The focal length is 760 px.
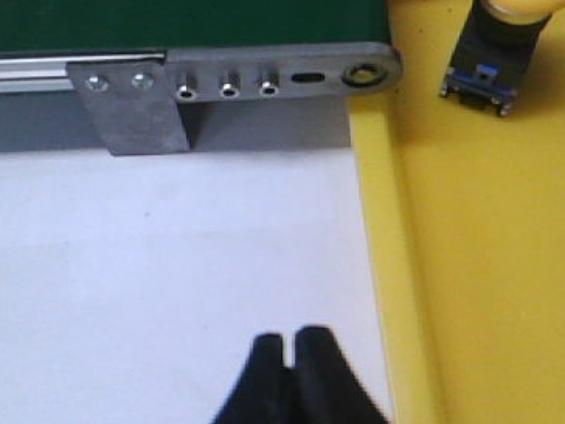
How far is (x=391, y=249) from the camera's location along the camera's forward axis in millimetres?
272

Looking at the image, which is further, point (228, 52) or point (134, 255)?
point (134, 255)

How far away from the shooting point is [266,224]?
1.011 ft

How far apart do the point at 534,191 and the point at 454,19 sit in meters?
0.09

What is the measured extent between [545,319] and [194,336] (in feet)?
0.43

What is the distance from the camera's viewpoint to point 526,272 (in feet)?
0.97

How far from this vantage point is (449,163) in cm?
31.4

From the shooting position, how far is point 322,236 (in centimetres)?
30.6

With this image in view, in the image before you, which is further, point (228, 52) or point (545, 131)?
point (545, 131)

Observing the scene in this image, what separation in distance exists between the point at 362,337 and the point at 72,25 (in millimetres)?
153

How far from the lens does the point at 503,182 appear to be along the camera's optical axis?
12.23 inches

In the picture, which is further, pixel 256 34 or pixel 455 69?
pixel 455 69

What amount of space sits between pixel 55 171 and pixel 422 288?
15.7cm

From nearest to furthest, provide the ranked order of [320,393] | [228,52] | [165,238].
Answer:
[320,393] → [228,52] → [165,238]

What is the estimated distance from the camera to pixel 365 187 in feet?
0.92

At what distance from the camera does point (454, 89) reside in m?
0.31

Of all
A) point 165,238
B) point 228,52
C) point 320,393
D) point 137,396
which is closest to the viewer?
point 320,393

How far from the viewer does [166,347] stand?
291 mm

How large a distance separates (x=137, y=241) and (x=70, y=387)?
2.36 inches

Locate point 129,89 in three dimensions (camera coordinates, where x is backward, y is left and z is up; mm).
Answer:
(-267, 54, 43)

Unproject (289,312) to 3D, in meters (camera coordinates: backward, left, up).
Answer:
(-0.295, -0.003, -0.039)

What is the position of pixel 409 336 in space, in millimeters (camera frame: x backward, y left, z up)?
(-262, -43, -42)

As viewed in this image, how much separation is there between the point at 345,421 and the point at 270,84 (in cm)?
19.0
